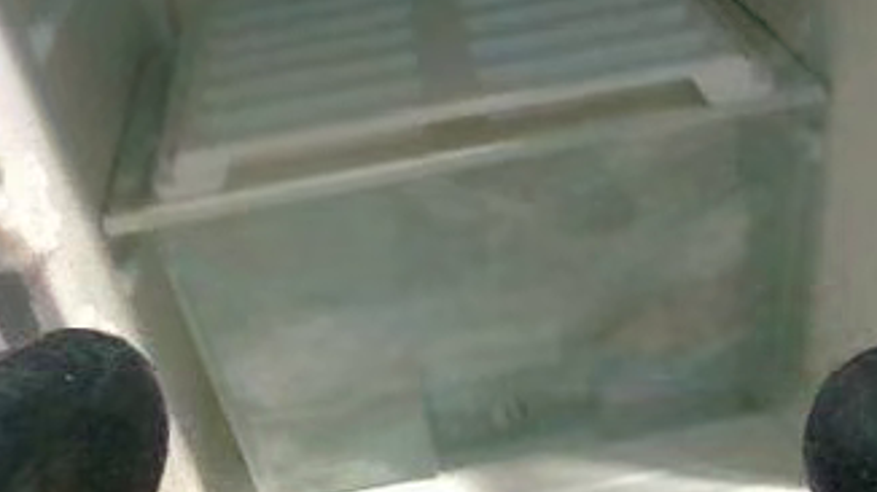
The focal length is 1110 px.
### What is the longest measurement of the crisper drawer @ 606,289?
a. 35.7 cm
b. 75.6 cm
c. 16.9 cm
a.

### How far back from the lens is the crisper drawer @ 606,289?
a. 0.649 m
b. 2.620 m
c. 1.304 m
a.

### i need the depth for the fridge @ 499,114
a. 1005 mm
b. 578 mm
b.

